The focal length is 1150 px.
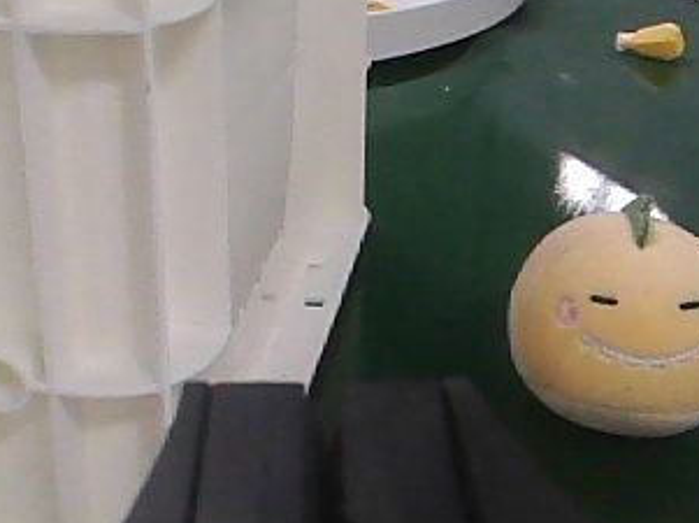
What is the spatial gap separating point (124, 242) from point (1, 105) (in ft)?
0.144

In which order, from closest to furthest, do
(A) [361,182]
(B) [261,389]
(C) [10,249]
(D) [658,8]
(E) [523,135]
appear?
(B) [261,389] < (C) [10,249] < (A) [361,182] < (E) [523,135] < (D) [658,8]

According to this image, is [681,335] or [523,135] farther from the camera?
[523,135]

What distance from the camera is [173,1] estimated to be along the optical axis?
10.07 inches

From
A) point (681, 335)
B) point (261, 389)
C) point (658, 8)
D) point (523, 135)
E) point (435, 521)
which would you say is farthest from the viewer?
point (658, 8)

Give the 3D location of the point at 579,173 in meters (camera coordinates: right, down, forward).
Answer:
(0.124, -0.048, 0.622)

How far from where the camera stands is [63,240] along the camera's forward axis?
0.273 metres

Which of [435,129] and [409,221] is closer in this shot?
[409,221]

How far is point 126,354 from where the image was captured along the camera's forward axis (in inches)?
11.38

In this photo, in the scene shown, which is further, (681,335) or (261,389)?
(681,335)

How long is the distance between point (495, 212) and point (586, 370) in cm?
18.9

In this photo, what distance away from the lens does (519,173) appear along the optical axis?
621mm

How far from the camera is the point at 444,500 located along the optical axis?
0.094m

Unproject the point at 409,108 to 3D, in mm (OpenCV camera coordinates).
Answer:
(38, -95, 707)

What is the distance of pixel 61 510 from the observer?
30.1cm

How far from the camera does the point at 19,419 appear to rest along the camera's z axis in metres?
0.299

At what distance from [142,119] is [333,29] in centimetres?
22.0

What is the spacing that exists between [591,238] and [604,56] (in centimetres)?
41.9

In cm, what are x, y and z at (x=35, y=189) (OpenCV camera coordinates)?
(-7.3, -1.7, 26.6)

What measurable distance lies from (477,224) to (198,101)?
30.2 cm

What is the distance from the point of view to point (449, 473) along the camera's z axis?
9.8cm

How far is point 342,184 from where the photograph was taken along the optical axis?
1.700ft

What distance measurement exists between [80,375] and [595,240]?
7.88 inches
